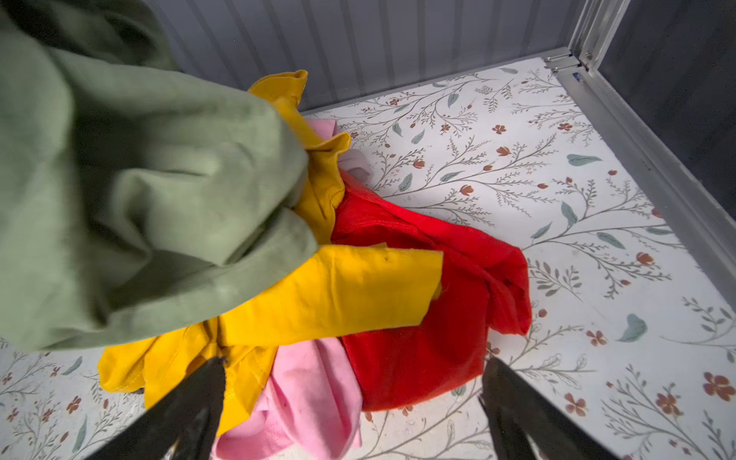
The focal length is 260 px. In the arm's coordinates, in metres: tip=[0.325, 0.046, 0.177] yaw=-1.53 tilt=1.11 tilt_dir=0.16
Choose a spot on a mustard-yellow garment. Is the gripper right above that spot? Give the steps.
Mustard-yellow garment: pixel (356, 289)
Going straight down, the gripper lands at: (388, 394)
Error right in the image ≈ -0.013 m
Error up in the image ≈ 0.056 m
Image right, in the arm's axes = (cos(yaw), sin(yaw)) = (cos(-1.53), sin(-1.53)) = (0.041, -0.999)
Image up, in the arm's axes = (-sin(yaw), cos(yaw)) = (0.999, 0.041)
Move = error right × image right + error up × image up = -0.013 × (0.041, -0.999) + 0.056 × (0.999, 0.041) = (0.055, 0.015) m
New position = tip + move = (0.325, 0.046) + (0.055, 0.015) = (0.380, 0.061) m
Distance to move = √(0.055² + 0.015²) = 0.057 m
Lined up (within 0.02 m)? 0.057 ≥ 0.02, so no
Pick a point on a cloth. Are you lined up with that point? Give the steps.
Cloth: pixel (310, 401)
Going straight down, the gripper lands at: (388, 394)
Error right in the image ≈ -0.044 m
Error up in the image ≈ -0.004 m
Image right, in the arm's axes = (cos(yaw), sin(yaw)) = (cos(-1.53), sin(-1.53)) = (0.041, -0.999)
Image up, in the arm's axes = (-sin(yaw), cos(yaw)) = (0.999, 0.041)
Move = error right × image right + error up × image up = -0.044 × (0.041, -0.999) + (-0.004) × (0.999, 0.041) = (-0.006, 0.044) m
New position = tip + move = (0.325, 0.046) + (-0.006, 0.044) = (0.319, 0.090) m
Distance to move = √((-0.006)² + 0.044²) = 0.044 m
Lined up (within 0.02 m)? 0.044 ≥ 0.02, so no
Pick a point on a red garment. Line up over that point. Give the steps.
Red garment: pixel (410, 363)
Going straight down, the gripper lands at: (388, 394)
Error right in the image ≈ 0.016 m
Error up in the image ≈ 0.017 m
Image right, in the arm's axes = (cos(yaw), sin(yaw)) = (cos(-1.53), sin(-1.53)) = (0.041, -0.999)
Image up, in the arm's axes = (-sin(yaw), cos(yaw)) = (0.999, 0.041)
Move = error right × image right + error up × image up = 0.016 × (0.041, -0.999) + 0.017 × (0.999, 0.041) = (0.018, -0.015) m
New position = tip + move = (0.325, 0.046) + (0.018, -0.015) = (0.343, 0.031) m
Distance to move = √(0.018² + (-0.015)²) = 0.023 m
Lined up before moving (within 0.02 m)? 0.023 ≥ 0.02, so no
